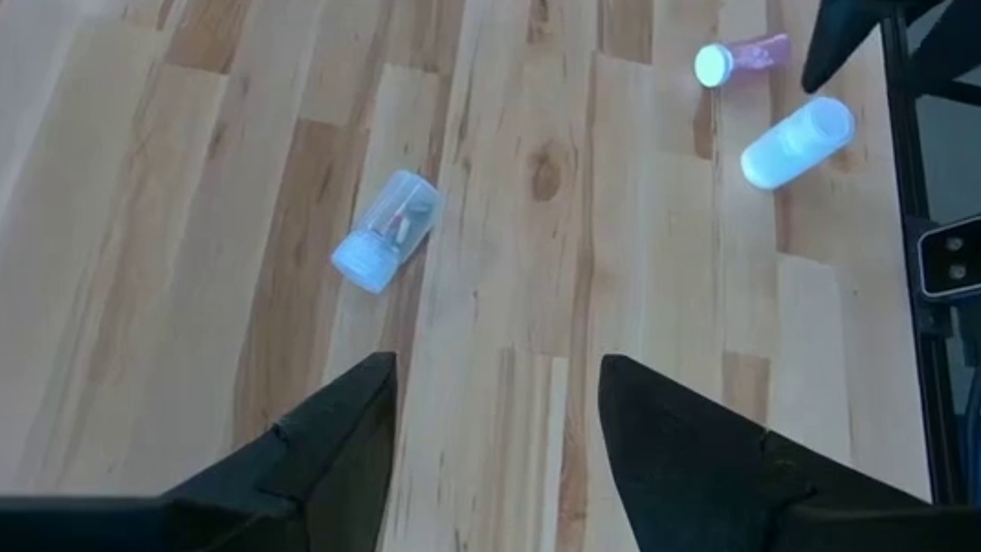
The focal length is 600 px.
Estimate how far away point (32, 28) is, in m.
0.340
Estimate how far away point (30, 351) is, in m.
0.293
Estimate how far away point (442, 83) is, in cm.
37.4
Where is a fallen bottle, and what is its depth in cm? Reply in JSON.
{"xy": [385, 233], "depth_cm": 30.9}
